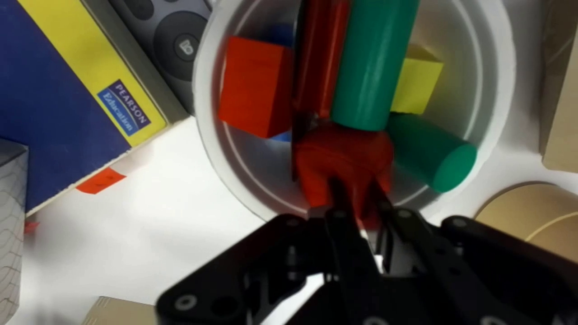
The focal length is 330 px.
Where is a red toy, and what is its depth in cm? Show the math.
Location: (255, 95)
Edges: (253, 134), (265, 42)
Apparent size = √((265 - 253)² + (134 - 42)²) = 93 px
Physical size ≈ 4.0 cm
Distance from the camera = focal length × physical size / apparent size = 330 × 4.0 / 93 = 14.2 cm
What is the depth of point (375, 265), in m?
0.09
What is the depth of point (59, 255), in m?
0.25
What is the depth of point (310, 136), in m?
0.17
